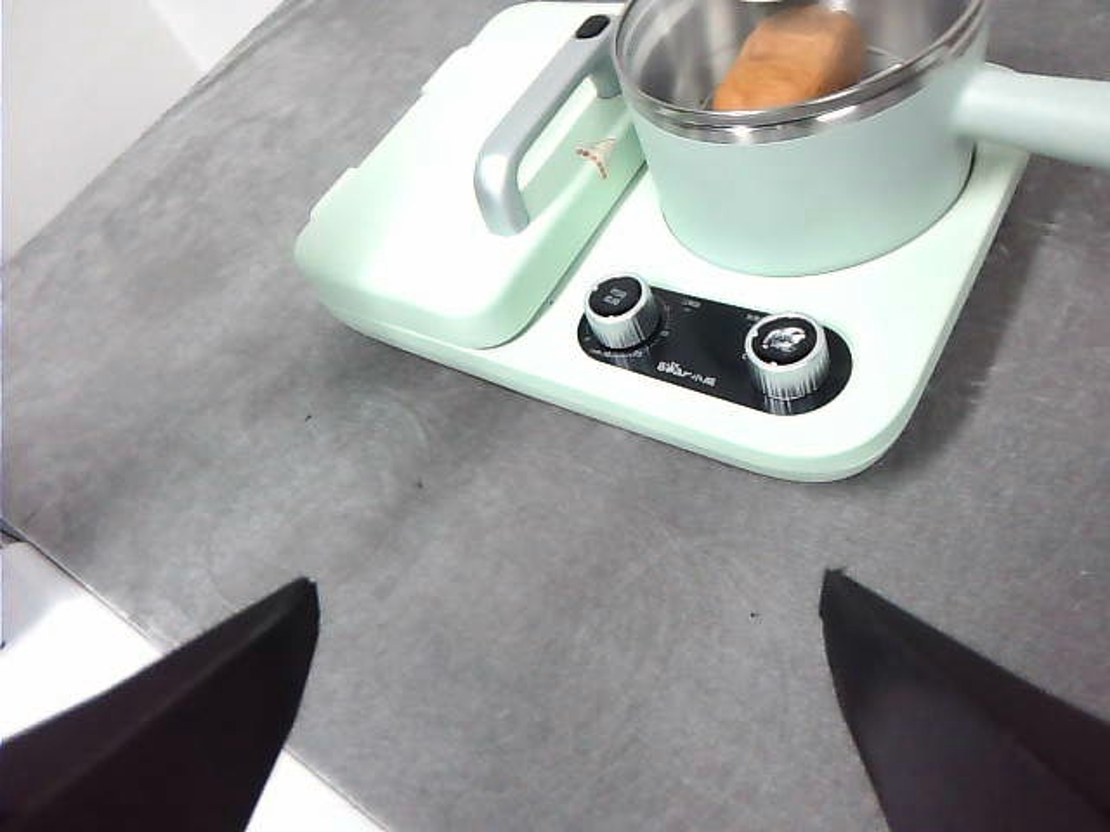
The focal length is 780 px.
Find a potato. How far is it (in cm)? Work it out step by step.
Pixel: (790, 58)
Edges: (723, 76), (862, 38)
Size in pixels = sqrt((862 - 723)**2 + (76 - 38)**2) = 144 px
True size ~ 6.5 cm
Depth = focal length * true size / size in pixels = 780 * 6.5 / 144 = 35.2 cm
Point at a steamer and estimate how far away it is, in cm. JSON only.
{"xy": [798, 193], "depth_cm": 33.2}
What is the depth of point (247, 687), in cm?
9.9
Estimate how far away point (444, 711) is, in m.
0.364
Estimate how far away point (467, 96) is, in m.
0.494
